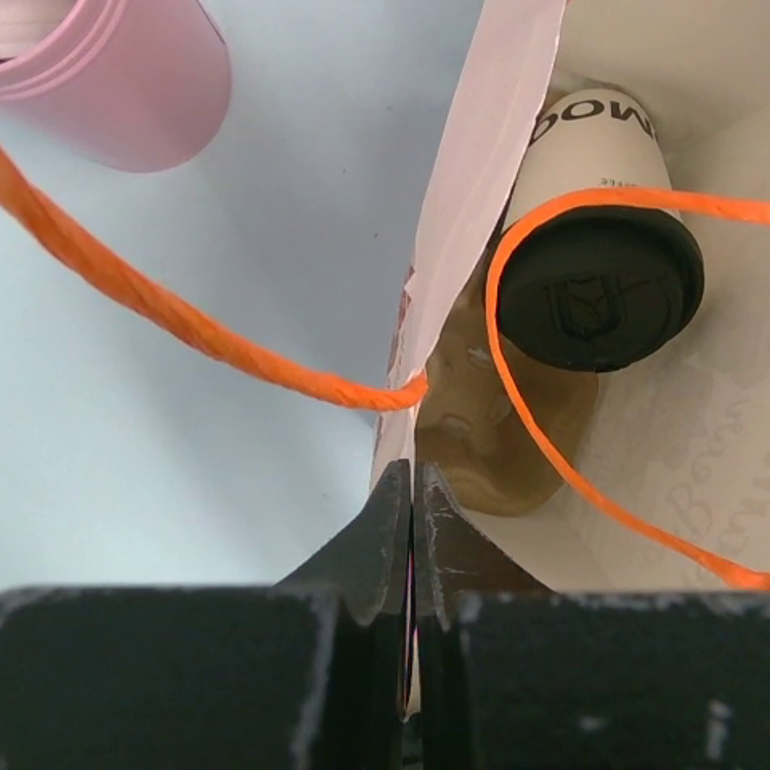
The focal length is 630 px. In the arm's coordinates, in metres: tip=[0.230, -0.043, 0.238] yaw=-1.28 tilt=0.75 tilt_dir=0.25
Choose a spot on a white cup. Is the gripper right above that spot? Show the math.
White cup: pixel (595, 145)
Where the gripper would land: (403, 367)
Gap right in the picture ≈ 0.086 m
Gap up in the picture ≈ 0.106 m
Picture right, in the arm's axes = (cos(yaw), sin(yaw)) = (cos(-1.28), sin(-1.28)) = (0.287, -0.958)
Picture up, in the arm's axes = (-sin(yaw), cos(yaw)) = (0.958, 0.287)
Move = gap right × picture right + gap up × picture up = 0.086 × (0.287, -0.958) + 0.106 × (0.958, 0.287) = (0.126, -0.052) m
Goal = tip + move = (0.230, -0.043) + (0.126, -0.052) = (0.356, -0.095) m
Length of the move = √(0.126² + (-0.052)²) = 0.136 m
Lined up (within 0.02 m)? 0.136 ≥ 0.02, so no
